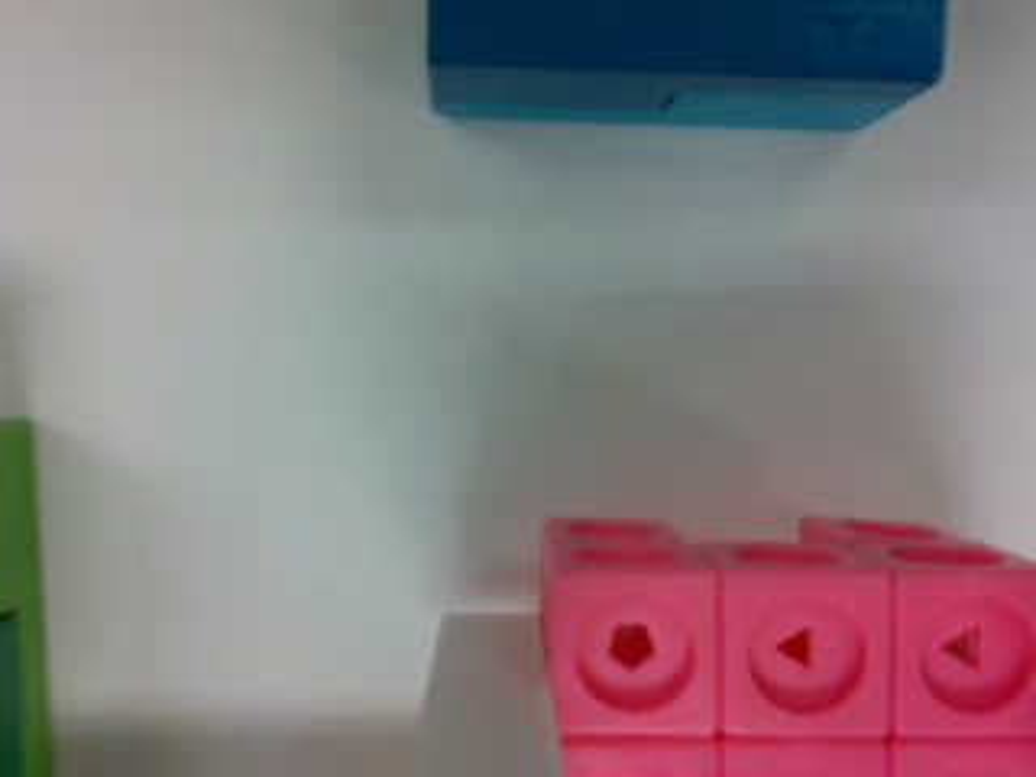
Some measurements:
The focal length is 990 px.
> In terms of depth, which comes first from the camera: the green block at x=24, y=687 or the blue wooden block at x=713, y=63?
The blue wooden block.
